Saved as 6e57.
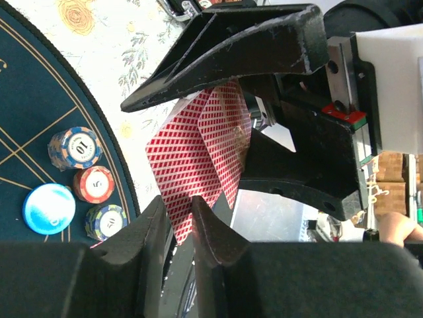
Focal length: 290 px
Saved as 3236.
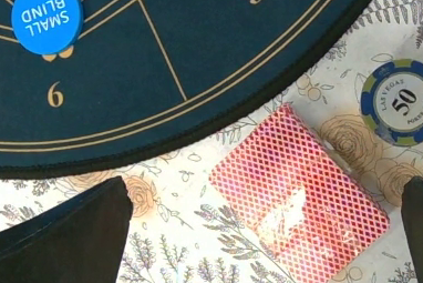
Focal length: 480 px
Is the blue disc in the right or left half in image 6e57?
left
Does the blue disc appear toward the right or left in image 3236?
left
